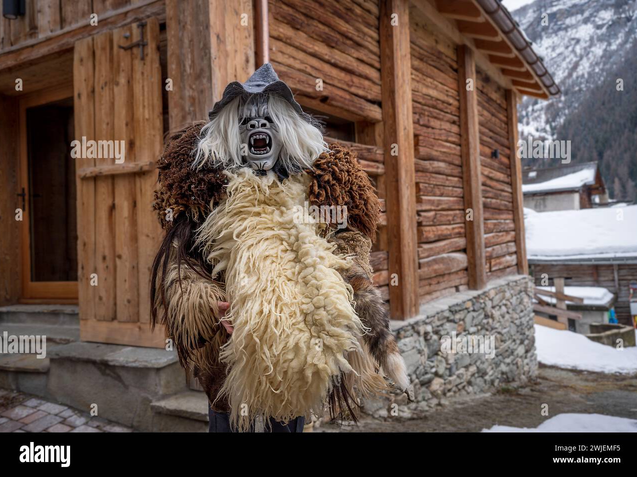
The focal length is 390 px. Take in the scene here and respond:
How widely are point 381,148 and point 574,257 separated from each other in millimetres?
11116

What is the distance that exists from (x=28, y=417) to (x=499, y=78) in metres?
9.10

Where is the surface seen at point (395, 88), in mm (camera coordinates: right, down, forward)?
(861, -1675, 4286)

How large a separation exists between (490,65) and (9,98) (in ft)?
25.4

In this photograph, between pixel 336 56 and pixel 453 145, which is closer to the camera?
pixel 336 56

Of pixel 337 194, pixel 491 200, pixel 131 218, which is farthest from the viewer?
pixel 491 200

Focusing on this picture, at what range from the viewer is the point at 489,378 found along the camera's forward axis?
6111 mm

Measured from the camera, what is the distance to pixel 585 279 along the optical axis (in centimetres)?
1265

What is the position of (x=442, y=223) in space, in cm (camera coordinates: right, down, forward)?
(177, -21, 551)

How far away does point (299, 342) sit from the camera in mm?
1275

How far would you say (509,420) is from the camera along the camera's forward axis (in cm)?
420

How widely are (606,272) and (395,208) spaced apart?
1146 centimetres

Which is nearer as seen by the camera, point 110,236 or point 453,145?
point 110,236

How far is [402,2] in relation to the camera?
4.51m

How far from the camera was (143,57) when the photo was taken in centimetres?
301

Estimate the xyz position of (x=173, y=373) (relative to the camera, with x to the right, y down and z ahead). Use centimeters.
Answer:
(-106, 99, 281)

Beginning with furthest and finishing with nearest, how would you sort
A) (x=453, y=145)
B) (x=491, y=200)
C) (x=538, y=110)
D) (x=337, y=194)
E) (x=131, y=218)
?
(x=538, y=110)
(x=491, y=200)
(x=453, y=145)
(x=131, y=218)
(x=337, y=194)

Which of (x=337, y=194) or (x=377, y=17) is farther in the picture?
(x=377, y=17)

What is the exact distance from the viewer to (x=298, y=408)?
1.33m

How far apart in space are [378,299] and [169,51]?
2.48 metres

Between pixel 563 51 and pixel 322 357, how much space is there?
35.5ft

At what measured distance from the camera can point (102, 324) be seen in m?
3.21

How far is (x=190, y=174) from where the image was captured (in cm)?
149
